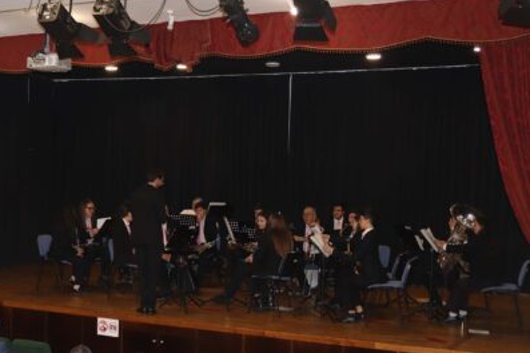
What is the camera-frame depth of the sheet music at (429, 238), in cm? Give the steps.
Opposite edges: (423, 228), (439, 252)
True size across the view ~ 34.2 cm
Apparent size = sqrt((439 - 423)**2 + (252 - 228)**2) = 29 px
Focal length ~ 770 px
Depth = focal length * true size / apparent size = 770 * 34.2 / 29 = 908.1 cm
